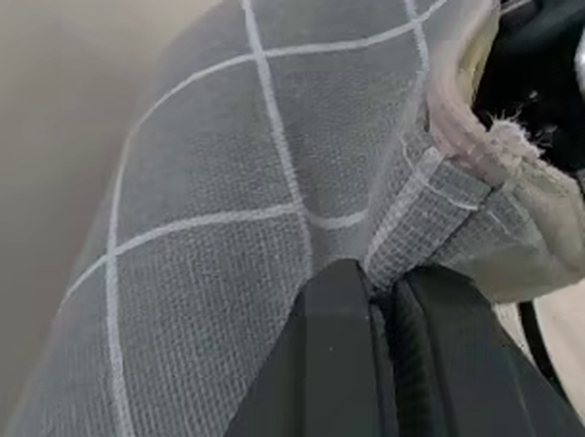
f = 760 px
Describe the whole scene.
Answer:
A grey fabric item with a white grid pattern fills much of the view, with its pale, frayed edge folded open at the upper right. Dark gripper fingers at the bottom pinch the fabric near that edge. Some dark material shows at the upper right, and a plain beige-grey surface is on the left.
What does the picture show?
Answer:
It shows dark gripper fingers pinching a grey fabric item with white grid lines near its open edge.
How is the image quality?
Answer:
The image is somewhat soft, with muted, even lighting.
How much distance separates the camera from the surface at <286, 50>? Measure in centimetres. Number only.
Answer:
15.6
